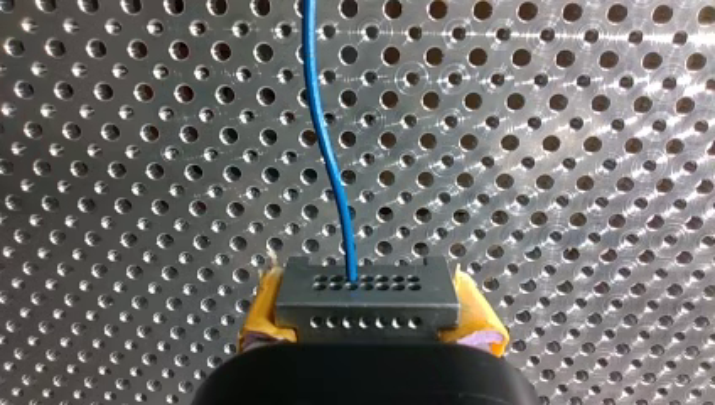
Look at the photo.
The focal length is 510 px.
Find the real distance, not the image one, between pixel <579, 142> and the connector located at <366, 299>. 18.8 centimetres
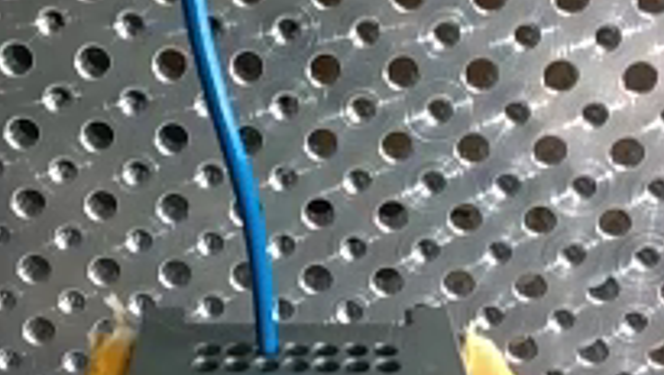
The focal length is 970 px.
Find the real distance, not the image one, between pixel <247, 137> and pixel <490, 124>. 6.5 centimetres
